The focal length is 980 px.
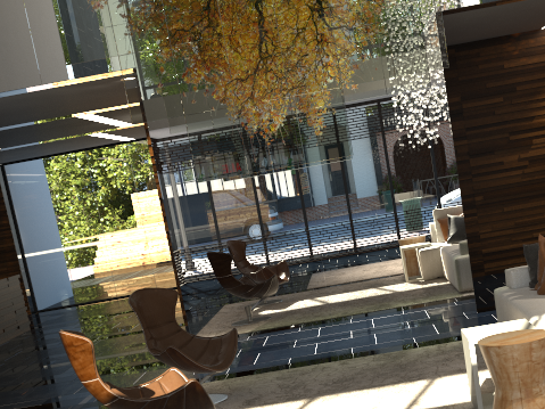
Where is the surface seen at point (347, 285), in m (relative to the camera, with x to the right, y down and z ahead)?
(0.73, 0.78, 9.52)

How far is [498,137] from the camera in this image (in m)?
12.3

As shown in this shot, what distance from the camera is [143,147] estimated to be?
742 inches

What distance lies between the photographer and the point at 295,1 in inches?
337

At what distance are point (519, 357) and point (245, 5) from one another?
15.1 feet

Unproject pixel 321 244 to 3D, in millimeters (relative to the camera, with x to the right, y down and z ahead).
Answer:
(472, 387, 9527)

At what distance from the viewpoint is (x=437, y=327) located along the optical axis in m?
9.03

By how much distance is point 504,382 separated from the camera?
503 cm

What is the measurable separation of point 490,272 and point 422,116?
3.58 metres

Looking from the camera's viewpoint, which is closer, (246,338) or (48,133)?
(246,338)

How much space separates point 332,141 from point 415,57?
967 millimetres

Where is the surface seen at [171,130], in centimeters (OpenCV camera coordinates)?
(-95, -67, 961)

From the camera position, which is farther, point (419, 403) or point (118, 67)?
point (118, 67)

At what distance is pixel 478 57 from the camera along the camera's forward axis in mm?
12256

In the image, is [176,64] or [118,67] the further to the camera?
[118,67]

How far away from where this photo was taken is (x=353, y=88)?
31.1ft

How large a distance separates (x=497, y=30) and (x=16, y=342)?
7856mm

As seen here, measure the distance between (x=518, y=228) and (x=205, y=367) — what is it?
6345 mm

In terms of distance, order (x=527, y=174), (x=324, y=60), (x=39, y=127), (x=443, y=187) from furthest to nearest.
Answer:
(x=39, y=127), (x=527, y=174), (x=443, y=187), (x=324, y=60)

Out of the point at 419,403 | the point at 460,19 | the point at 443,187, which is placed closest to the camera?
the point at 419,403

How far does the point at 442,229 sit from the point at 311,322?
1.55m

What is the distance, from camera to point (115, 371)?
32.2 ft

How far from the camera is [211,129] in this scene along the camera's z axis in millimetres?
8651
